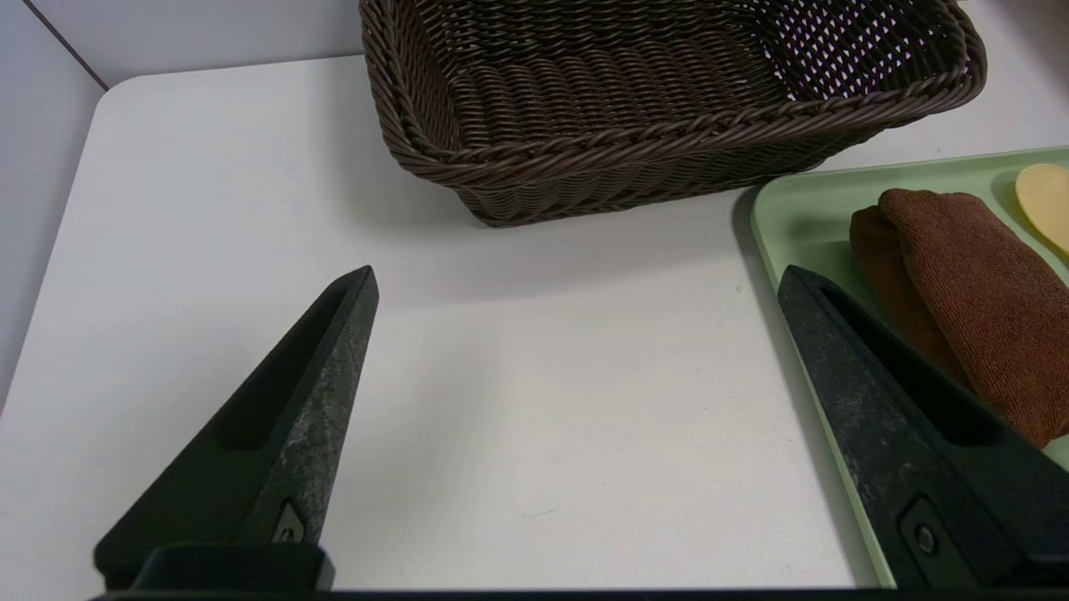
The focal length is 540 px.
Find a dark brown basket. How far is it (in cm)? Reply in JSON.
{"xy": [573, 107], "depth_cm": 36.3}
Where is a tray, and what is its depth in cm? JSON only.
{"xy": [807, 203], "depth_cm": 33.9}
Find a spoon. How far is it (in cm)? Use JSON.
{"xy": [1045, 178], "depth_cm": 34.3}
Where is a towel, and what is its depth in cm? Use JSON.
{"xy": [974, 295], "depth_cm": 24.7}
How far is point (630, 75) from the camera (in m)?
0.379
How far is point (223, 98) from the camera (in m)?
0.387
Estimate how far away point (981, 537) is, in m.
0.065
